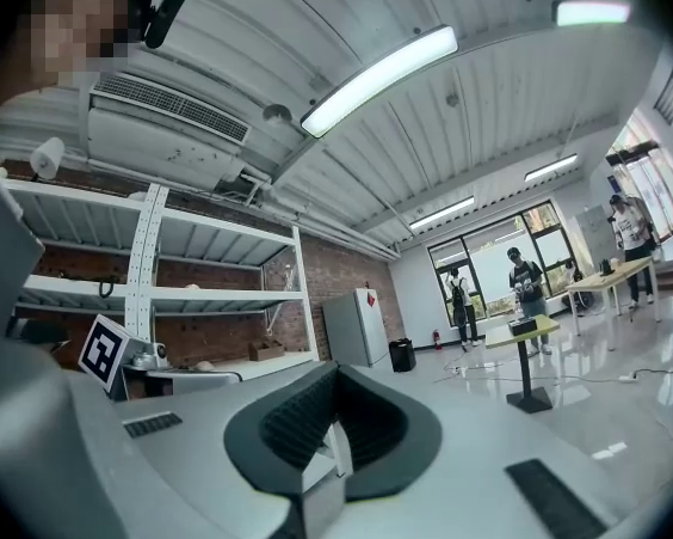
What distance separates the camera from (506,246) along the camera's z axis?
3259mm

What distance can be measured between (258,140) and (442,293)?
4.57m

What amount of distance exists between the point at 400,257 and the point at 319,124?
3847 mm

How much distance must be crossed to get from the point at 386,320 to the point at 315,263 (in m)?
2.09

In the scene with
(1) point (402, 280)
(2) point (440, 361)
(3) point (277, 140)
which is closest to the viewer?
(3) point (277, 140)

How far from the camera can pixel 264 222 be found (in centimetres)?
199.3

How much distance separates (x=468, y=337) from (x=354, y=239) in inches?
130.63

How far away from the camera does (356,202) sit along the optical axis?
2.67 meters

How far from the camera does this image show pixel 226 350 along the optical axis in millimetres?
1235

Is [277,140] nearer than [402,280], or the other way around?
[277,140]

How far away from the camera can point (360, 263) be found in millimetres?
3519

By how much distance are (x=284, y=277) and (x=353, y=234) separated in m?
1.34

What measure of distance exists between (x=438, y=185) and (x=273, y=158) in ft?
7.80

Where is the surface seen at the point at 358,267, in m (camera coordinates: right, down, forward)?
(0.420, -0.047, 3.405)

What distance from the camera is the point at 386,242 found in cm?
434.8

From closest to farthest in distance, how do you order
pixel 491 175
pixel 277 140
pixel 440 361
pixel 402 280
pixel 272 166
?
pixel 277 140, pixel 272 166, pixel 491 175, pixel 440 361, pixel 402 280

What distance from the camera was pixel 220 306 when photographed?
110.7cm

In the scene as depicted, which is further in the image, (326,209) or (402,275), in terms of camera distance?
(402,275)

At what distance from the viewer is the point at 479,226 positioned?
3.66 metres

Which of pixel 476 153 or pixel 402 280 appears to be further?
pixel 402 280

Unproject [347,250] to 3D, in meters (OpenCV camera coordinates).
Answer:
(0.207, -0.354, 3.294)

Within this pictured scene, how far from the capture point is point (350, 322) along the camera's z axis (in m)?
1.92

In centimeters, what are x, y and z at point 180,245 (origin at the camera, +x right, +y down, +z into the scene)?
(-106.3, -16.9, 100.4)
